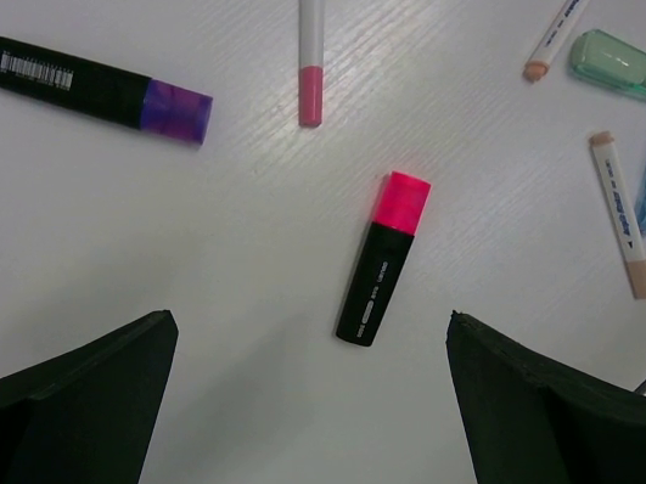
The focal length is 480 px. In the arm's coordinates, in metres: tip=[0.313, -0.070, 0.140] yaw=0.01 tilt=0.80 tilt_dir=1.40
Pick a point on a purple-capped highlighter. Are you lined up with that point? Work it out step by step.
Purple-capped highlighter: pixel (138, 101)
Going straight down, the gripper lands at: (276, 278)
Gap right in the picture ≈ -0.068 m
Gap up in the picture ≈ 0.094 m
Picture right, in the arm's axes = (cos(yaw), sin(yaw)) = (cos(0.01), sin(0.01)) = (1.000, 0.010)
Picture up, in the arm's axes = (-sin(yaw), cos(yaw)) = (-0.010, 1.000)
Move = gap right · picture right + gap up · picture up = -0.068 · (1.000, 0.010) + 0.094 · (-0.010, 1.000) = (-0.069, 0.093) m
New position = tip + move = (0.313, -0.070) + (-0.069, 0.093) = (0.244, 0.023) m
Length of the move = √((-0.069)² + 0.093²) = 0.116 m
Lined up (within 0.02 m)? 0.116 ≥ 0.02, so no
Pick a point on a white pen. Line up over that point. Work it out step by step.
White pen: pixel (604, 144)
Going straight down, the gripper lands at: (276, 278)
Gap right in the picture ≈ 0.215 m
Gap up in the picture ≈ 0.081 m
Picture right, in the arm's axes = (cos(yaw), sin(yaw)) = (cos(0.01), sin(0.01)) = (1.000, 0.010)
Picture up, in the arm's axes = (-sin(yaw), cos(yaw)) = (-0.010, 1.000)
Move = gap right · picture right + gap up · picture up = 0.215 · (1.000, 0.010) + 0.081 · (-0.010, 1.000) = (0.214, 0.083) m
New position = tip + move = (0.313, -0.070) + (0.214, 0.083) = (0.527, 0.013) m
Length of the move = √(0.214² + 0.083²) = 0.230 m
Lined up already (within 0.02 m)? 0.230 ≥ 0.02, so no
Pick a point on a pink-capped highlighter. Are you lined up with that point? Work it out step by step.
Pink-capped highlighter: pixel (400, 207)
Going straight down, the gripper lands at: (276, 278)
Gap right in the picture ≈ 0.071 m
Gap up in the picture ≈ 0.040 m
Picture right, in the arm's axes = (cos(yaw), sin(yaw)) = (cos(0.01), sin(0.01)) = (1.000, 0.010)
Picture up, in the arm's axes = (-sin(yaw), cos(yaw)) = (-0.010, 1.000)
Move = gap right · picture right + gap up · picture up = 0.071 · (1.000, 0.010) + 0.040 · (-0.010, 1.000) = (0.071, 0.041) m
New position = tip + move = (0.313, -0.070) + (0.071, 0.041) = (0.384, -0.029) m
Length of the move = √(0.071² + 0.041²) = 0.082 m
Lined up (within 0.02 m)? 0.082 ≥ 0.02, so no
